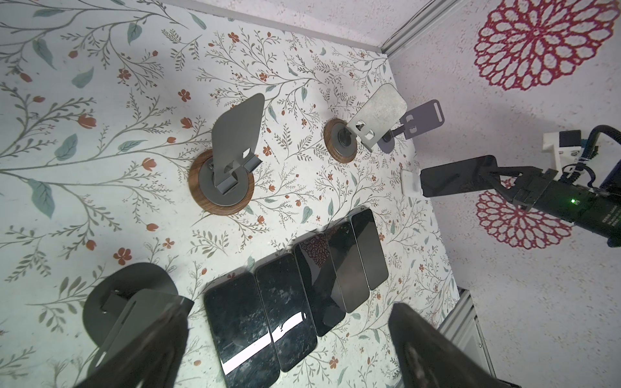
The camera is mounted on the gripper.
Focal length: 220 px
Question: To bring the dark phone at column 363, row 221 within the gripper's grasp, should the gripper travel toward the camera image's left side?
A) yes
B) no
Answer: B) no

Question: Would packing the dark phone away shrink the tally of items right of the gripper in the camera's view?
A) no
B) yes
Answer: B) yes

